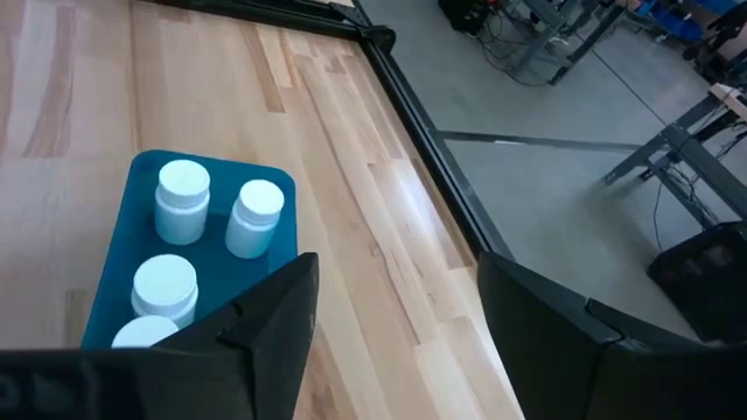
in-plane offset from the tool axis to the pill bottle seen at (165, 285) = left by 140 mm / down by 73 mm
side shift to align with the round white cap seen at (182, 175) = left by 153 mm
remaining stroke from fingertips to the round white cap seen at (182, 175) = 182 mm
